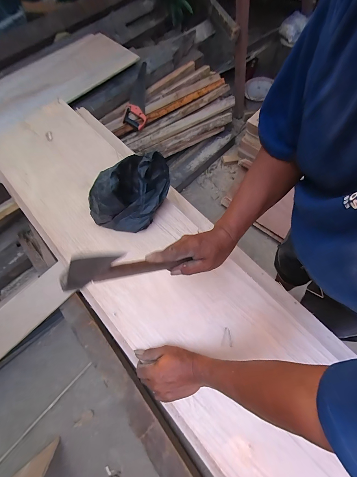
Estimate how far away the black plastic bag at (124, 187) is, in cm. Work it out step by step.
Edge pixels: (88, 193), (167, 193)
Actual size ≈ 20.3 cm
Apparent size = 167 − 88 = 79 px
Focal length ≈ 220 px
Distance from the camera = focal length × actual size ÷ apparent size = 220 × 20.3 ÷ 79 = 56.5 cm
